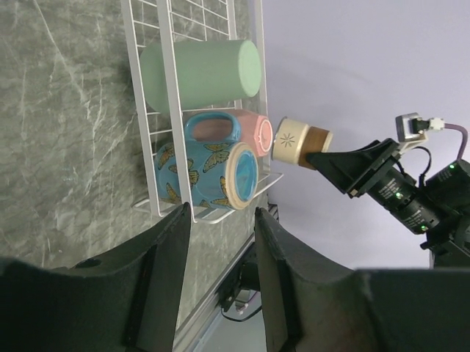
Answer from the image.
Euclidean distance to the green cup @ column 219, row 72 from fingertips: 0.202 m
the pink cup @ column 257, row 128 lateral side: right
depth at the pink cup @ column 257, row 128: 0.390 m
